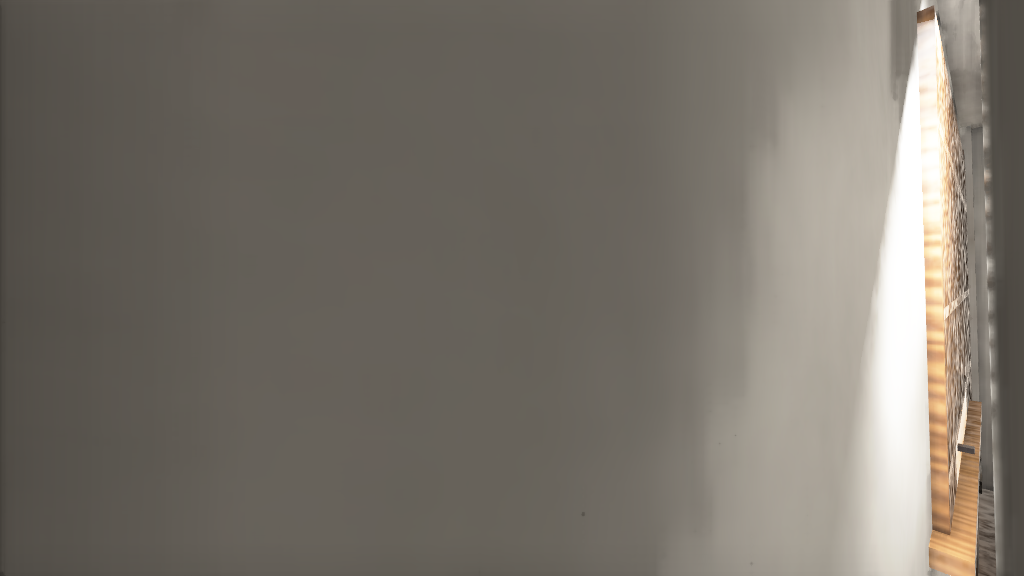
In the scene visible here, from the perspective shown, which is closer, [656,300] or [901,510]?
[656,300]

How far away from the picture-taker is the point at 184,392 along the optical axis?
0.241 ft

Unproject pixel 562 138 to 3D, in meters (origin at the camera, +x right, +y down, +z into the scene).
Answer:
(0.020, -0.058, 0.141)

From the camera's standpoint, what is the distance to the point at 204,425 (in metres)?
0.075

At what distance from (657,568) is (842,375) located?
375 mm

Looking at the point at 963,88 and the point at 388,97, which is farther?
the point at 963,88

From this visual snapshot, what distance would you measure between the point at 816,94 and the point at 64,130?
50.9 centimetres

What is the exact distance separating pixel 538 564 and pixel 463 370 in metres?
0.079

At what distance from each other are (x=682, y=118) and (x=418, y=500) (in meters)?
0.216

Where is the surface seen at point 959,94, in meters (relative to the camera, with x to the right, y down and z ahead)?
(2.658, -1.149, 2.149)

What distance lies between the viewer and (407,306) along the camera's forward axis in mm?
102

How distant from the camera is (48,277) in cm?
6.3

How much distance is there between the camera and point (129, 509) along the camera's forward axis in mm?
68

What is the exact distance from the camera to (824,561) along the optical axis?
0.346 metres

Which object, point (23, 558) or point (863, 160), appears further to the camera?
point (863, 160)

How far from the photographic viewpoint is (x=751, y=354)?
24.9 cm

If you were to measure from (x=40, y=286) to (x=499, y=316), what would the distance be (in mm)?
97

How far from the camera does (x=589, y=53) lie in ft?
0.497

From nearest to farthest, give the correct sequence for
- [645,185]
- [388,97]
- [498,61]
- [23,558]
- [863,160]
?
[23,558] < [388,97] < [498,61] < [645,185] < [863,160]

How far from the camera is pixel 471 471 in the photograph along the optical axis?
0.113m

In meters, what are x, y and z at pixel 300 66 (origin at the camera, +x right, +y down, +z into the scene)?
(-0.051, -0.053, 0.087)

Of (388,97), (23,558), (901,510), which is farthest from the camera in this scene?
(901,510)
